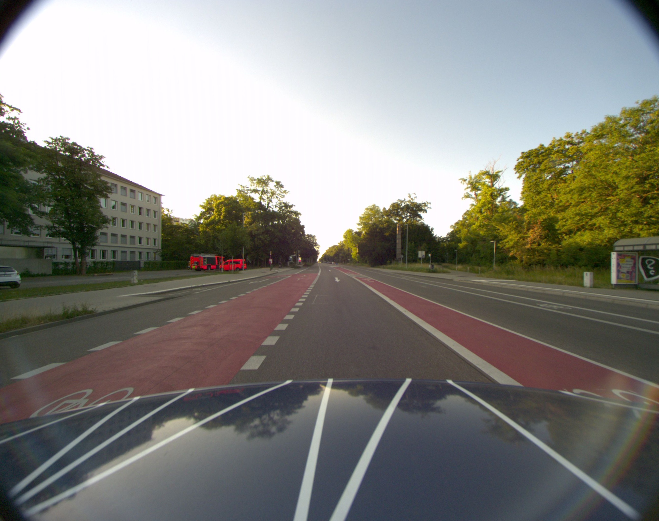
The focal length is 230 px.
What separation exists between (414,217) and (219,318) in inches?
2667

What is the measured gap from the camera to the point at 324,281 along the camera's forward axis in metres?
18.7

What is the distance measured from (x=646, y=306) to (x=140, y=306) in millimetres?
19524

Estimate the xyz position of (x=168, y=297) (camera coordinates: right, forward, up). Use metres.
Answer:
(-8.35, 11.87, -1.78)

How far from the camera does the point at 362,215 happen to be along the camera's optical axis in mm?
76859

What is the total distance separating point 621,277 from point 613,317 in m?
10.3

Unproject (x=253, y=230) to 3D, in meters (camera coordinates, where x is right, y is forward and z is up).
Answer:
(-16.08, 47.85, 6.78)

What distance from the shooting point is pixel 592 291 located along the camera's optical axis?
12.8 m

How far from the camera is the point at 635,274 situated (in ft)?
44.6

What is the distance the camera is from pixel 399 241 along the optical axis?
62.1 m

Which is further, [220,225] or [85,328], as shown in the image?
[220,225]

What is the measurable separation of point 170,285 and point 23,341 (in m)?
11.3

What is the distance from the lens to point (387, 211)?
65582 millimetres

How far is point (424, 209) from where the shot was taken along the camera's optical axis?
68600mm

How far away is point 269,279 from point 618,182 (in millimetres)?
32026

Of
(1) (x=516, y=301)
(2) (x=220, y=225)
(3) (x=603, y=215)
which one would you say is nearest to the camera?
(1) (x=516, y=301)

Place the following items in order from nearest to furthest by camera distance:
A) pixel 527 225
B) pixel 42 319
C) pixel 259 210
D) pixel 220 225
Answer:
1. pixel 42 319
2. pixel 527 225
3. pixel 259 210
4. pixel 220 225

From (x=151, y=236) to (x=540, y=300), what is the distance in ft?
215

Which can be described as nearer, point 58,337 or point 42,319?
point 58,337

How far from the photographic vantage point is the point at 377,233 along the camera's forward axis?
64473 mm

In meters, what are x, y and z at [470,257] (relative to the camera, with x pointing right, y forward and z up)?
(28.39, 46.83, 1.22)

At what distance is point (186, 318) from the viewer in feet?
24.3

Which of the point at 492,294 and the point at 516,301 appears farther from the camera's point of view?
the point at 492,294
